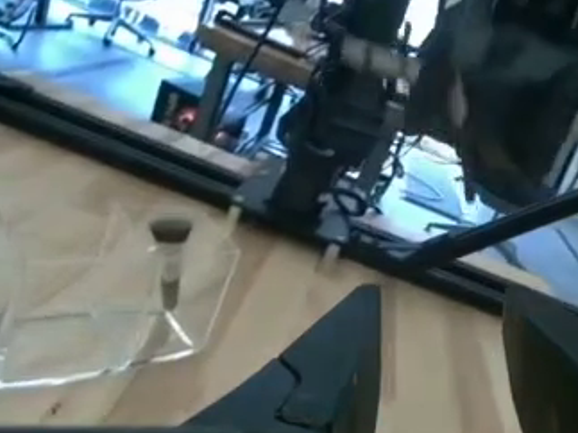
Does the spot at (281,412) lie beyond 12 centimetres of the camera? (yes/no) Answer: no
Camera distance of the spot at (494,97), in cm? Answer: 25.4 centimetres
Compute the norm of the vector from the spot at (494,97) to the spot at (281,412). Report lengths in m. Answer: 0.227 metres
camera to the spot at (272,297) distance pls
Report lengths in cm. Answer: 50.5 centimetres
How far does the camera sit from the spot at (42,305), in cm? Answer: 40.4 centimetres
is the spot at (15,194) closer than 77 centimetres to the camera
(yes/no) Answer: yes
